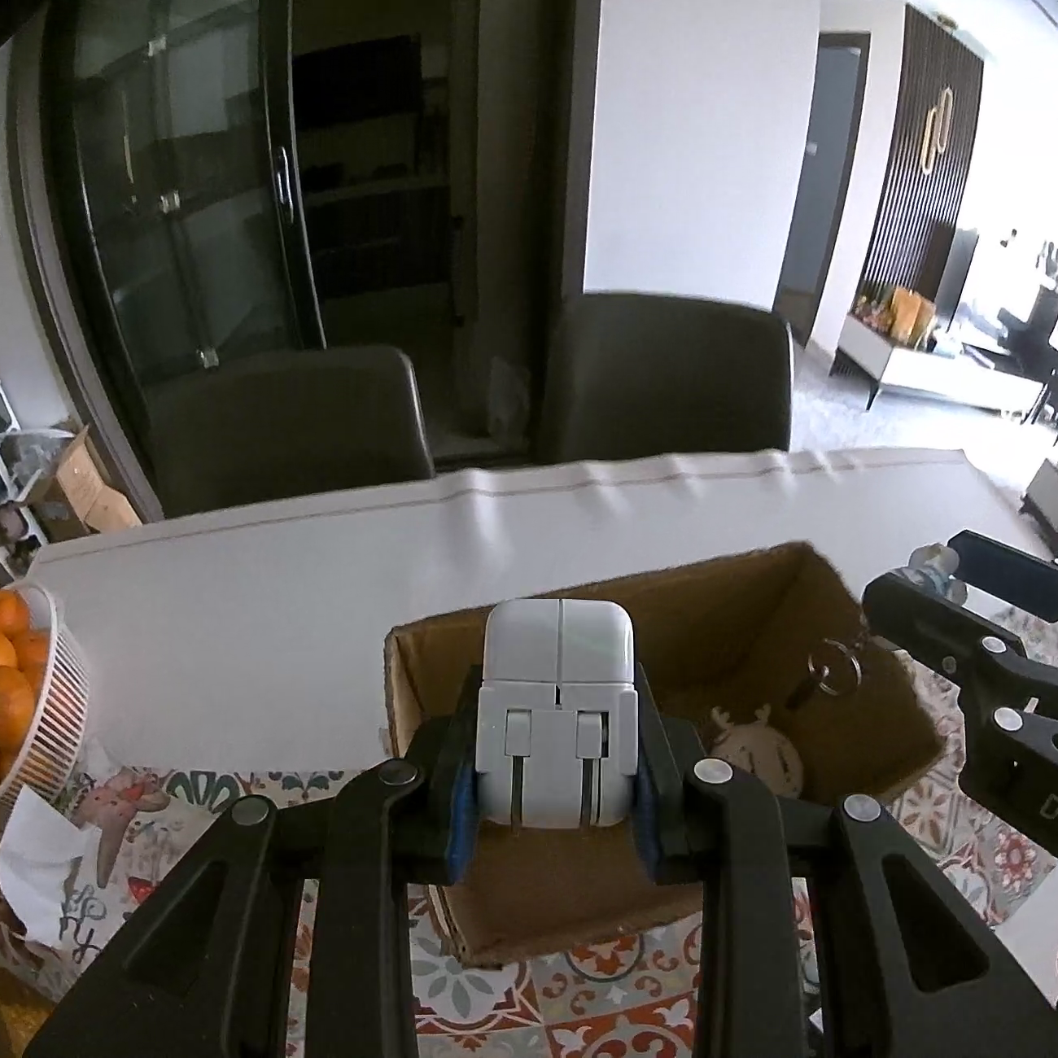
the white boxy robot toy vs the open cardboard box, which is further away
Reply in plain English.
Looks like the open cardboard box.
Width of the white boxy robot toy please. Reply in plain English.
2.9 centimetres or so.
